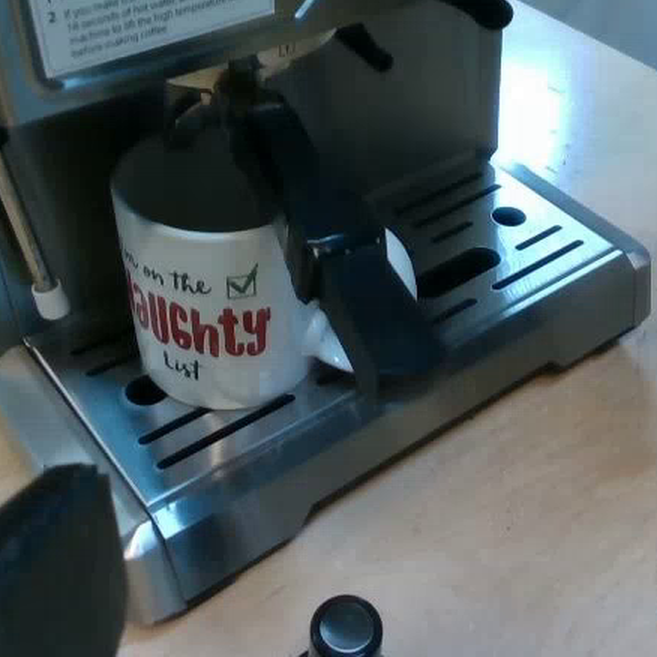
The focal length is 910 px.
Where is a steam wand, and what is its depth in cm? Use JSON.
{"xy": [26, 237], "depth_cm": 36.4}
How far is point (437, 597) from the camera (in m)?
0.390
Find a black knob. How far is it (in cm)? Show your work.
Location: (345, 627)
Endpoints: (311, 625), (381, 625)
Size in the image = 381 - 311 = 70 px
True size ≈ 2.4 cm
Depth = focal length * true size / size in the image = 910 * 2.4 / 70 = 31.2 cm
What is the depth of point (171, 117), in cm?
34.6
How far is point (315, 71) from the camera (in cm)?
43.0
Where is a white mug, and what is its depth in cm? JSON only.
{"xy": [198, 312], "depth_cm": 34.6}
